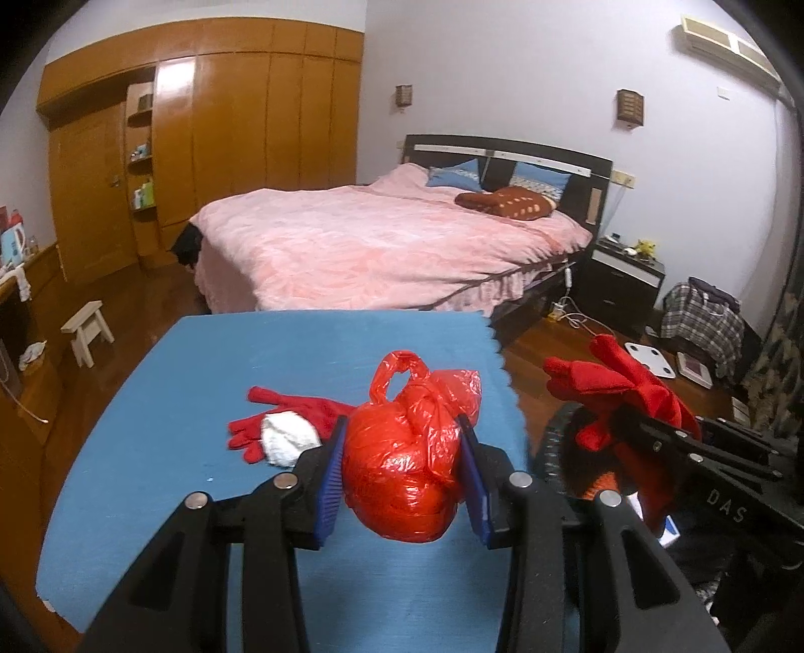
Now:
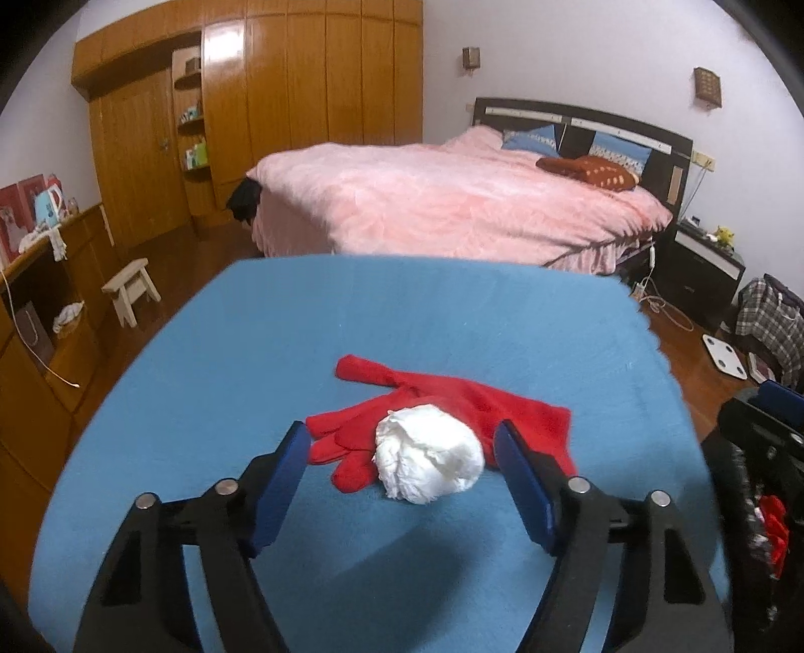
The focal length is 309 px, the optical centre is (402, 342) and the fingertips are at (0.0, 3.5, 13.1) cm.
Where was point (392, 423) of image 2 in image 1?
[267, 420]
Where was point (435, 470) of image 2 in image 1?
[290, 445]
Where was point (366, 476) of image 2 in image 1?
[260, 453]
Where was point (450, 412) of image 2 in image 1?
[303, 415]
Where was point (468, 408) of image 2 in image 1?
[318, 414]
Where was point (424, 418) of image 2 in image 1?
[284, 417]
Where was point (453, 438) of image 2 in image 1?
[298, 428]
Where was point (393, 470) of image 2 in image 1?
[270, 447]
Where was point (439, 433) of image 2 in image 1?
[290, 425]
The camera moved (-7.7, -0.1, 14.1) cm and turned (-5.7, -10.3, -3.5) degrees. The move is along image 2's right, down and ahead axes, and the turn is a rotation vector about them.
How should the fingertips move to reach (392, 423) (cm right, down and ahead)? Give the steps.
Match in image 1: (267, 420)
Lens distortion: too large to triangulate
Depth by eye ≈ 15.6 cm
Right of the camera = (x - centre x) · depth / focal length = (392 - 402) · 15.6 / 309 = -0.5 cm
Down from the camera = (y - centre y) · depth / focal length = (423 - 342) · 15.6 / 309 = 4.1 cm
From the fingertips = (right, down, depth) - fingertips = (-0.5, 4.1, 15.6) - (0.0, 3.5, 13.1) = (-0.5, 0.6, 2.5) cm
Would closing now pinch that exact spot? no
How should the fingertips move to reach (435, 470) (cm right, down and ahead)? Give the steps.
Match in image 1: (290, 445)
Lens distortion: too large to triangulate
Depth by eye ≈ 14.6 cm
Right of the camera ≈ 1.7 cm
Down from the camera ≈ 6.5 cm
From the fingertips = (right, down, depth) - fingertips = (1.7, 6.5, 14.6) - (0.0, 3.5, 13.1) = (1.7, 3.0, 1.5) cm
Would closing now pinch that exact spot? no
